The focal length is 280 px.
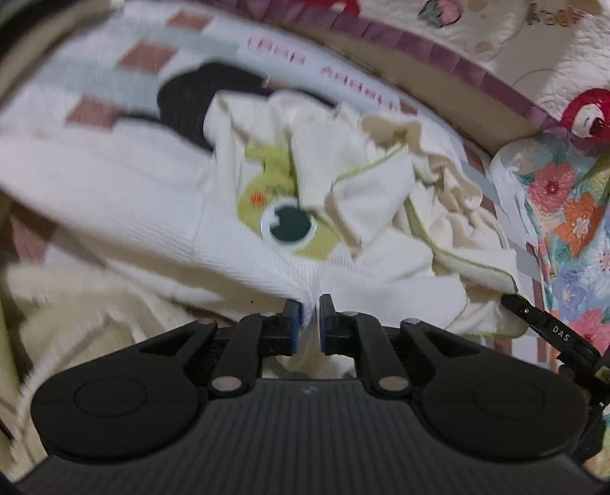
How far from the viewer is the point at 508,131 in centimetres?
51.4

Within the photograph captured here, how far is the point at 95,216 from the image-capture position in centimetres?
13.6

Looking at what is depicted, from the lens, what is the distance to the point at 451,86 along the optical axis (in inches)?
18.21

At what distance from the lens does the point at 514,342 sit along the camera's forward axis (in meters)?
0.337

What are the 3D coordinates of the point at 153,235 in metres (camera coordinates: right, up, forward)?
(-0.086, 0.000, 0.143)

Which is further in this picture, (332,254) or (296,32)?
(296,32)

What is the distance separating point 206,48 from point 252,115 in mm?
175

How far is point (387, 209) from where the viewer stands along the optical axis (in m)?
0.253

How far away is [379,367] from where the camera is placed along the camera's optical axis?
0.067 meters

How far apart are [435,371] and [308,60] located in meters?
0.471

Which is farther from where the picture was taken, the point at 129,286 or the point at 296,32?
the point at 296,32

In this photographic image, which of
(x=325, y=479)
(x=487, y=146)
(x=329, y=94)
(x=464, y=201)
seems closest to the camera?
(x=325, y=479)

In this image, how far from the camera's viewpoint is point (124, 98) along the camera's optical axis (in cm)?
23.7

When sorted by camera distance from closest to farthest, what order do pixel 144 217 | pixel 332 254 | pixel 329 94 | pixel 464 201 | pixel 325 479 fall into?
pixel 325 479
pixel 144 217
pixel 332 254
pixel 464 201
pixel 329 94

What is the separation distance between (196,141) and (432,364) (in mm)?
265

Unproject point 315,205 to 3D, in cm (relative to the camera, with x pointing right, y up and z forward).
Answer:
(0.7, 2.5, 23.3)

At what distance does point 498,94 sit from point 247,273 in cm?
59.0

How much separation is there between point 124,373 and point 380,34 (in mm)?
558

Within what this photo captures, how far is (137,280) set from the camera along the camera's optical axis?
0.523ft

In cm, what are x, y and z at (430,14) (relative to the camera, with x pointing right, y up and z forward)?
(21.4, 38.7, 35.0)

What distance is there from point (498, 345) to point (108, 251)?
1.472 ft

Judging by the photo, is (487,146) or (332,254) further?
(487,146)

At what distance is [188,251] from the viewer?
147 mm
